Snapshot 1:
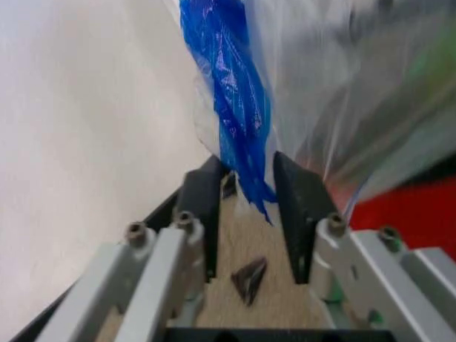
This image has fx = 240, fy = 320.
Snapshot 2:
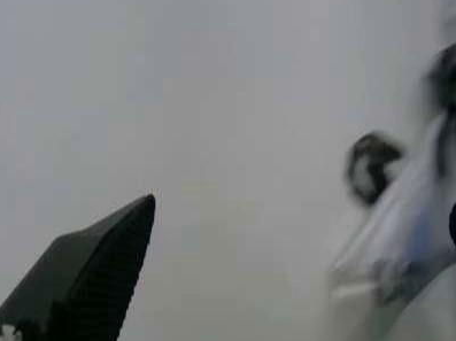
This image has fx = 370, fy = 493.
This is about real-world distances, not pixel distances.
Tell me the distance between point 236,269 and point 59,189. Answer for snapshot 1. ~0.351 m
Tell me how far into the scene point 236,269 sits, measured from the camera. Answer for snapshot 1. ~0.405 m
